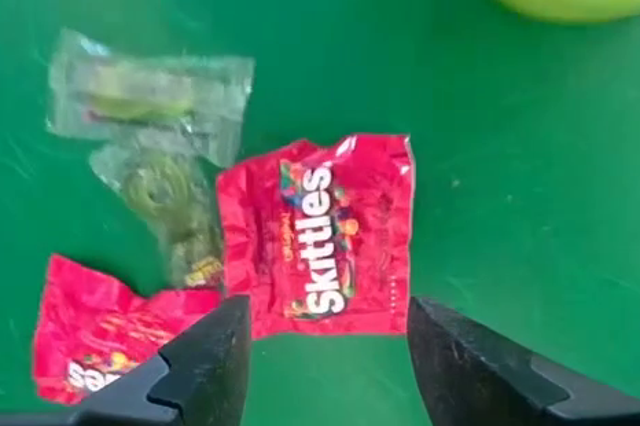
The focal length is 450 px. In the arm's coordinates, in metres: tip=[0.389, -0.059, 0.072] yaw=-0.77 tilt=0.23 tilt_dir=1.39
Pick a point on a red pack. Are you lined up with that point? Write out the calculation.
Red pack: pixel (315, 201)
Going straight down, the gripper lands at: (346, 263)
Error right in the picture ≈ -0.012 m
Error up in the picture ≈ 0.024 m
Picture right, in the arm's axes = (cos(yaw), sin(yaw)) = (cos(-0.77), sin(-0.77)) = (0.718, -0.696)
Picture up, in the arm's axes = (-sin(yaw), cos(yaw)) = (0.696, 0.718)
Move = error right × picture right + error up × picture up = -0.012 × (0.718, -0.696) + 0.024 × (0.696, 0.718) = (0.008, 0.026) m
Target = tip + move = (0.389, -0.059) + (0.008, 0.026) = (0.397, -0.033) m
Distance to move = √(0.008² + 0.026²) = 0.027 m
Lined up (within 0.02 m)? 0.027 ≥ 0.02, so no
